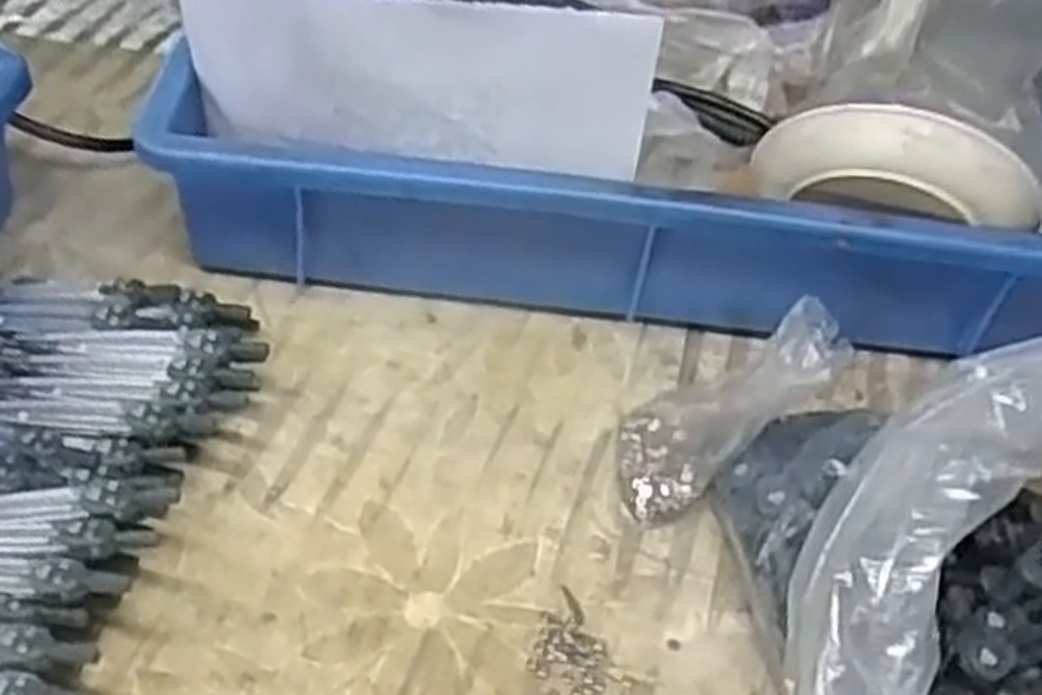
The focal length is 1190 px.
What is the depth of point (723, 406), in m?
0.454
